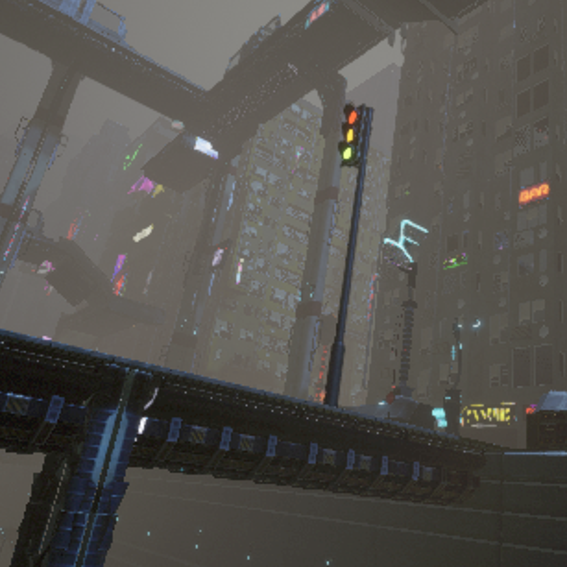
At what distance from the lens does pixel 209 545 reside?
3396cm

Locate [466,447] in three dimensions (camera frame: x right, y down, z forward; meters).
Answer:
(6.33, 5.58, 19.75)

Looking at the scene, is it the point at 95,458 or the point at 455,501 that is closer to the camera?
the point at 95,458

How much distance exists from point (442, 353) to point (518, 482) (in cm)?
1765

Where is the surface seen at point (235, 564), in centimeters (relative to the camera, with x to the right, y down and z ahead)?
(-207, 1396, 3138)

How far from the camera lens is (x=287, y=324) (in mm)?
75598

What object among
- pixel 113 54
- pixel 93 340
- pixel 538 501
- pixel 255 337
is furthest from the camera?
pixel 93 340

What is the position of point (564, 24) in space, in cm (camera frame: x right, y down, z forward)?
(1978, -1827, 3792)

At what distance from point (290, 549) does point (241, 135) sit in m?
39.2

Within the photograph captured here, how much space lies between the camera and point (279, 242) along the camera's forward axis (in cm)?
7724

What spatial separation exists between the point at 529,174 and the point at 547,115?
4.11 meters

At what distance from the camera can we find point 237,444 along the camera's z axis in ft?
50.6

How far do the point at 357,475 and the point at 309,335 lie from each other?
885 inches

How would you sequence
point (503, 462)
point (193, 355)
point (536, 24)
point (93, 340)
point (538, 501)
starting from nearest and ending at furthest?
point (538, 501)
point (503, 462)
point (536, 24)
point (193, 355)
point (93, 340)

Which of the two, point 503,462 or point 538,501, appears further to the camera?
point 503,462

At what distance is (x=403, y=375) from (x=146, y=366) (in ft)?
52.2

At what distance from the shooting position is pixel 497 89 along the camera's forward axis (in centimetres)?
4169

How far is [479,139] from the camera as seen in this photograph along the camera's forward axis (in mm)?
39863

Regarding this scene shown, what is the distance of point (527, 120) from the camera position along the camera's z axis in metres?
36.1

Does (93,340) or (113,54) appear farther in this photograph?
(93,340)

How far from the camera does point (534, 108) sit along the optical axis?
36206mm

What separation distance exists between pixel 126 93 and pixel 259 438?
4639 centimetres

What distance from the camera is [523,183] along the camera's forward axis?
115ft
